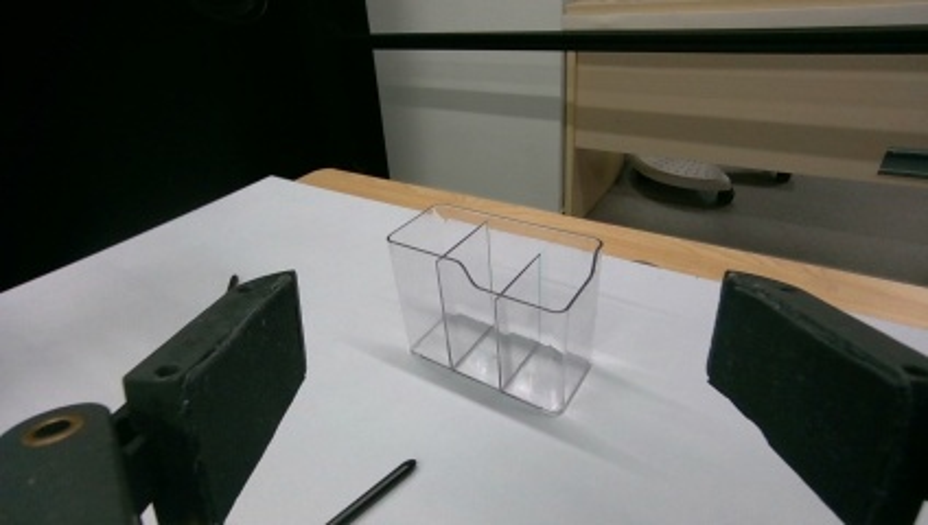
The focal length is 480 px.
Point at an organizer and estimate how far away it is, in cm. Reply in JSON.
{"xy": [497, 274], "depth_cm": 35.0}
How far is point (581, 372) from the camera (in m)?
0.32
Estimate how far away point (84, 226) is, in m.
1.16
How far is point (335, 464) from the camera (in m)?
0.29
